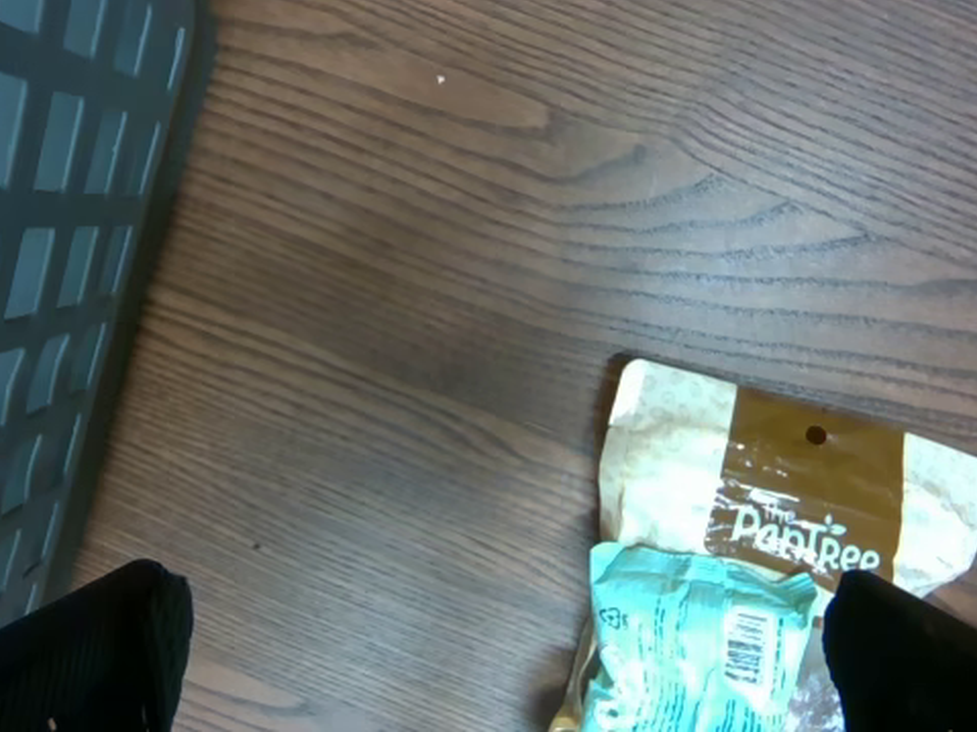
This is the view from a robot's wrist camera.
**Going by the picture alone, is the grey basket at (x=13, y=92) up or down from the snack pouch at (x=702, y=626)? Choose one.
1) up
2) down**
1) up

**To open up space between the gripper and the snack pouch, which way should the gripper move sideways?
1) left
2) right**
1) left

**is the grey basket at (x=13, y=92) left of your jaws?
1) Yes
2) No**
1) Yes

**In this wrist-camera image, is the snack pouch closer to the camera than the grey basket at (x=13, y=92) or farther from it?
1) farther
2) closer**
1) farther

